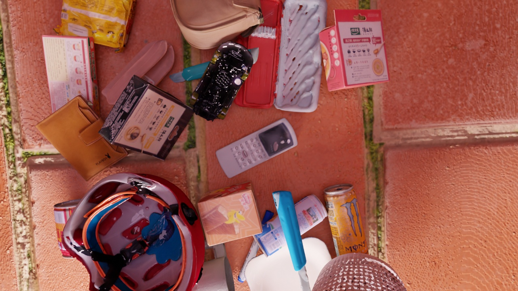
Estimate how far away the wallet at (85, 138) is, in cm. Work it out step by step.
Opposite edges: (58, 109), (106, 168)
Real size parallel to the image plane ~ 13.4 cm
Size in pixels = sqrt((106 - 58)**2 + (168 - 109)**2) = 76 px
Focal length ~ 370 px
Distance from the camera = focal length * real size / size in pixels = 370 * 13.4 / 76 = 65.2 cm
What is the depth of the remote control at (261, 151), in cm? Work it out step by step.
Opposite edges: (220, 166), (294, 130)
Real size parallel to the image plane ~ 15.1 cm
Size in pixels = sqrt((294 - 220)**2 + (166 - 130)**2) = 82 px
Distance from the camera = focal length * real size / size in pixels = 370 * 15.1 / 82 = 68.1 cm
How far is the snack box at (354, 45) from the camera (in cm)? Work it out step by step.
Opposite edges: (354, 9), (354, 87)
Real size parallel to the image plane ~ 13.5 cm
Size in pixels = 87 - 9 = 78 px
Distance from the camera = focal length * real size / size in pixels = 370 * 13.5 / 78 = 64.0 cm
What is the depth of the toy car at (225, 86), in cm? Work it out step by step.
Opposite edges: (242, 45), (201, 117)
Real size parallel to the image plane ~ 14.2 cm
Size in pixels = sqrt((242 - 201)**2 + (117 - 45)**2) = 83 px
Distance from the camera = focal length * real size / size in pixels = 370 * 14.2 / 83 = 63.3 cm
